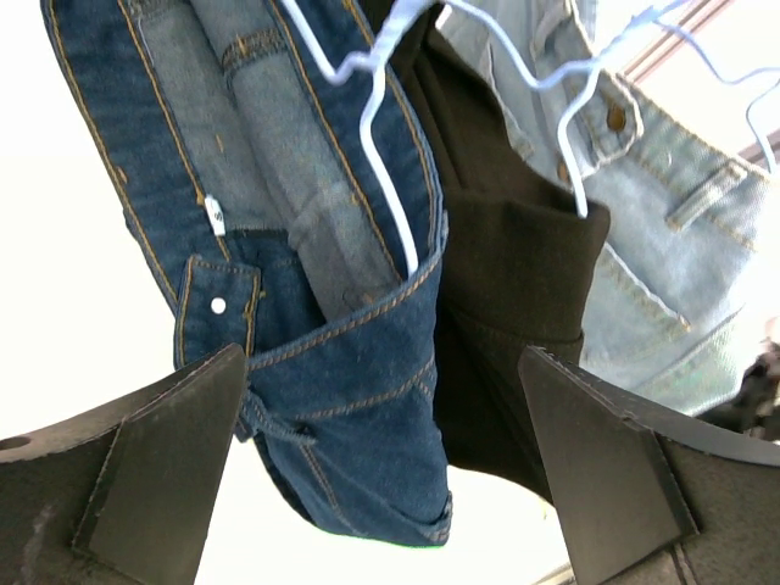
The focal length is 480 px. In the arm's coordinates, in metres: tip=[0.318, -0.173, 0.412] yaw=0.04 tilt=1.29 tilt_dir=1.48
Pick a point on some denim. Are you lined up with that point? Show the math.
Denim: pixel (188, 92)
Going straight down, the gripper lands at: (343, 384)
Gap right in the picture ≈ -0.081 m
Gap up in the picture ≈ 0.155 m
Picture right, in the arm's axes = (cos(yaw), sin(yaw)) = (cos(0.04), sin(0.04)) = (0.999, 0.040)
Picture up, in the arm's axes = (-sin(yaw), cos(yaw)) = (-0.040, 0.999)
Move = gap right × picture right + gap up × picture up = -0.081 × (0.999, 0.040) + 0.155 × (-0.040, 0.999) = (-0.087, 0.152) m
New position = tip + move = (0.318, -0.173) + (-0.087, 0.152) = (0.231, -0.021) m
Length of the move = √((-0.087)² + 0.152²) = 0.175 m
Lined up (within 0.02 m)? 0.175 ≥ 0.02, so no
